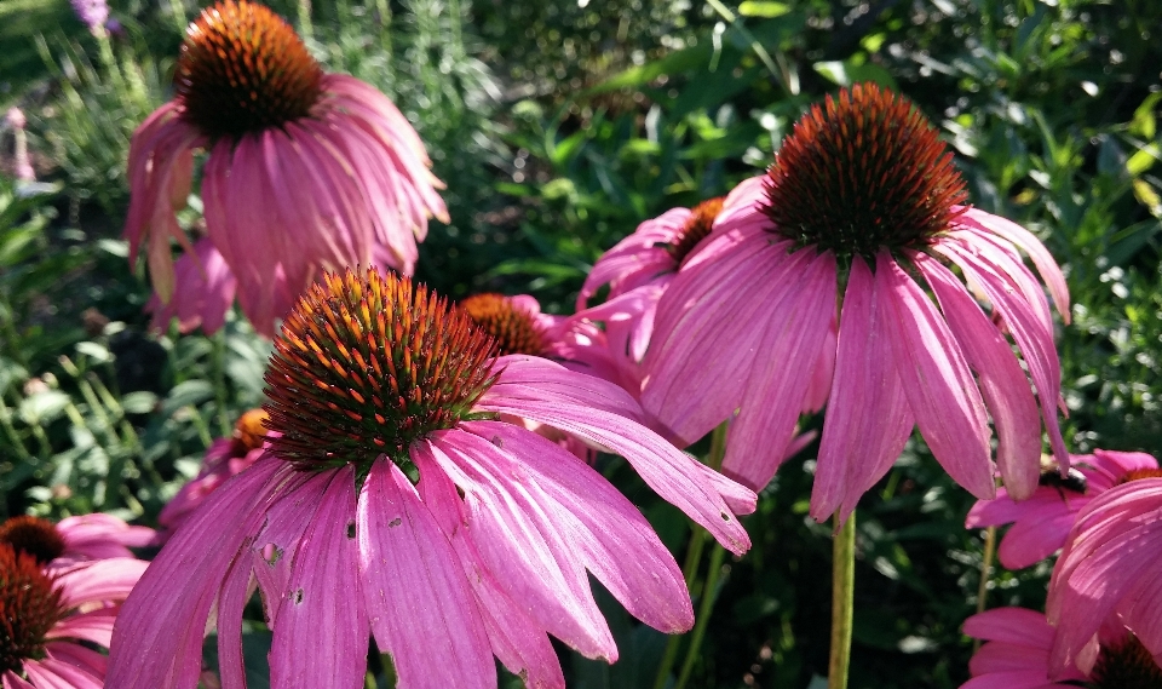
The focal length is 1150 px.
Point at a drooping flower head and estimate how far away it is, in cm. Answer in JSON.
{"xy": [889, 321], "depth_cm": 19.7}
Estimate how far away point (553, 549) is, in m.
0.159
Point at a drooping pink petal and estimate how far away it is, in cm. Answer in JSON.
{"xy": [627, 445], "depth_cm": 17.3}
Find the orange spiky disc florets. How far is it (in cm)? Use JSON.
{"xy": [370, 371], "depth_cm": 18.7}
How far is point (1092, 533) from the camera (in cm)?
19.7
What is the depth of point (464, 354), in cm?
19.4
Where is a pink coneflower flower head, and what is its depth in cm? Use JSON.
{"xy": [419, 511], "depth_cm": 16.4}
